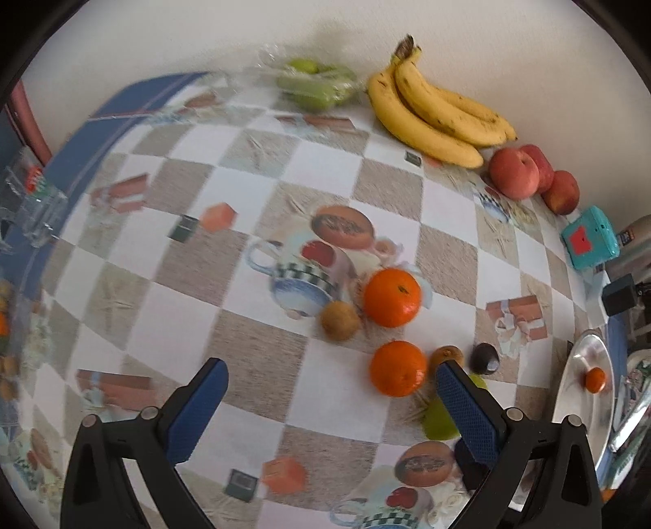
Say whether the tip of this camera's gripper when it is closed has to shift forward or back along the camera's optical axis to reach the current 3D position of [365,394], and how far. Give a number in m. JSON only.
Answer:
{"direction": "forward", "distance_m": 0.027}

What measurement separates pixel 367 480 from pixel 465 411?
0.355 ft

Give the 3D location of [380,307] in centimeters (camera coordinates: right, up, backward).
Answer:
(3.2, -1.3, -15.4)

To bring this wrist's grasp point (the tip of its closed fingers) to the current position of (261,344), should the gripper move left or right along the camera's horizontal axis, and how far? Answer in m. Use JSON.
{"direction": "left", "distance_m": 0.045}

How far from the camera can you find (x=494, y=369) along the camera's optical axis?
0.526 ft

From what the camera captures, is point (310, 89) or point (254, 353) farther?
point (310, 89)

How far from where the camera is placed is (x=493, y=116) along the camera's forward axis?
22.1 centimetres

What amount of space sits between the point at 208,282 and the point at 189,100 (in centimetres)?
30.4

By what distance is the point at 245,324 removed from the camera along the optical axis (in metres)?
0.163

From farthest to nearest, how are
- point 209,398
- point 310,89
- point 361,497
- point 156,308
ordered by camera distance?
point 310,89
point 156,308
point 361,497
point 209,398

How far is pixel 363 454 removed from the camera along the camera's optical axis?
14.2 cm

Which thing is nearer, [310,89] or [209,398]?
[209,398]

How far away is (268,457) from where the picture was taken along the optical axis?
0.133 metres

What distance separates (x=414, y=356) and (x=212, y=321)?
135mm

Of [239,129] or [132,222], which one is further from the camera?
[239,129]

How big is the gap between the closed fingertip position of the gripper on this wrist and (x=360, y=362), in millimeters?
44

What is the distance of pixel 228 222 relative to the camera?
18.6cm

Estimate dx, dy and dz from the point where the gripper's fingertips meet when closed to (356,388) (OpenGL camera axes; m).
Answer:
(0.018, -0.034, -0.028)

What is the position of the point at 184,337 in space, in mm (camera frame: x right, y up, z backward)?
(-102, -36, -152)

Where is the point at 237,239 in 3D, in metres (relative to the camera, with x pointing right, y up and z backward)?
(-0.071, 0.037, -0.183)

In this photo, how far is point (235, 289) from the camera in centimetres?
17.0

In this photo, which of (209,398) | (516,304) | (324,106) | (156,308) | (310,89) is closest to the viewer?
(209,398)

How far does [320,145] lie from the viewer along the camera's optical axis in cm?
22.7

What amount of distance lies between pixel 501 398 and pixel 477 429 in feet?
0.497

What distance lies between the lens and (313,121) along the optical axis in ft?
0.810

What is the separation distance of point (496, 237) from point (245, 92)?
0.375 meters

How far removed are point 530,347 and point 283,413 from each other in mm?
238
